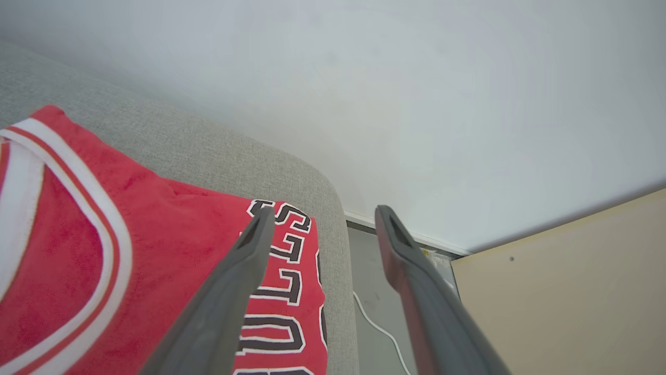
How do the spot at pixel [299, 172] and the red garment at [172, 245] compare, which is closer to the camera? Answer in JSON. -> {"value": "red garment at [172, 245]"}
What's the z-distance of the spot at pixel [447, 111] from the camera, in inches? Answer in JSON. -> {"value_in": 15.1}
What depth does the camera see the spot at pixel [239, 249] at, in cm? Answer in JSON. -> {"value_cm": 8.5}
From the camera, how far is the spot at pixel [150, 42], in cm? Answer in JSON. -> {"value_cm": 29.9}
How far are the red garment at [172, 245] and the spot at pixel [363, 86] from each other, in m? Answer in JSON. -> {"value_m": 0.302}
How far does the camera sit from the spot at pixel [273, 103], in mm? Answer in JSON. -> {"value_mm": 368}
